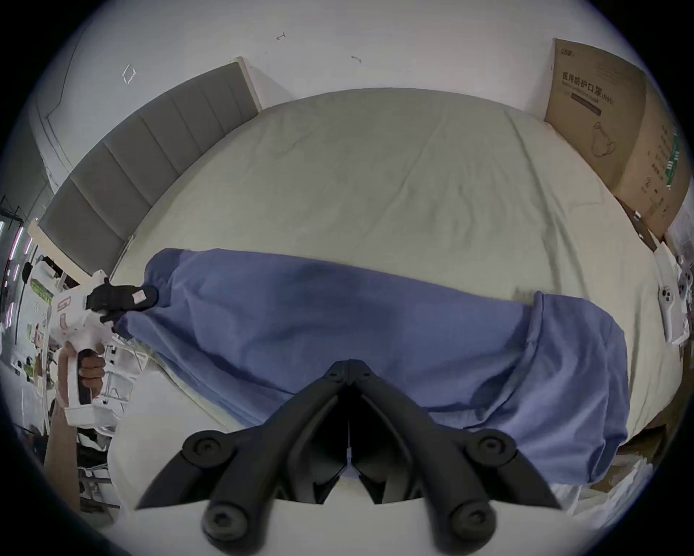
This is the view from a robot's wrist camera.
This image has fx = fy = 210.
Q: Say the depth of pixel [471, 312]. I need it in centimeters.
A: 15.4
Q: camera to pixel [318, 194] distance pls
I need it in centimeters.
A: 27.1
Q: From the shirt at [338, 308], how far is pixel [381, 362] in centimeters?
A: 6.1
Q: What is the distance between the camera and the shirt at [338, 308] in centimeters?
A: 18.3
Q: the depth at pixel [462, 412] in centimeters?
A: 12.3
